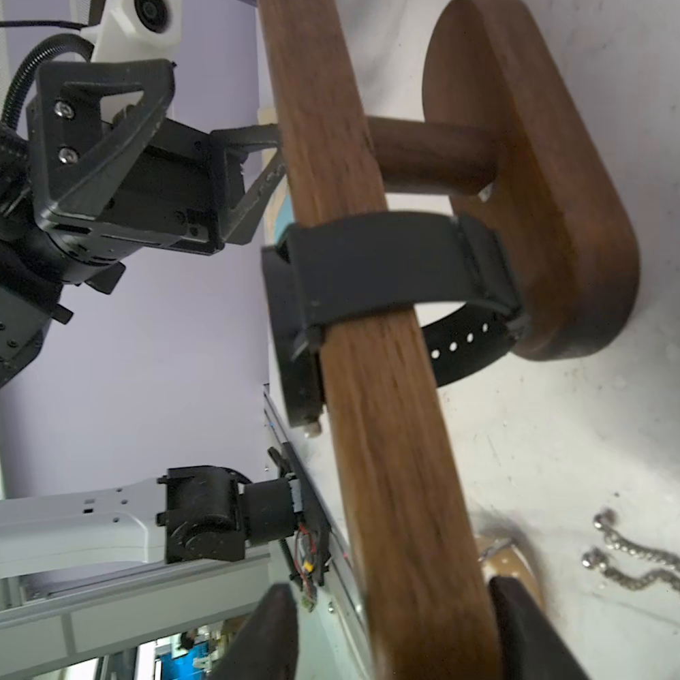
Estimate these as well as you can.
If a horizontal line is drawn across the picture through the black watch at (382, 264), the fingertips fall below it.
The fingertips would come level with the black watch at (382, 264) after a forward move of 1 in.
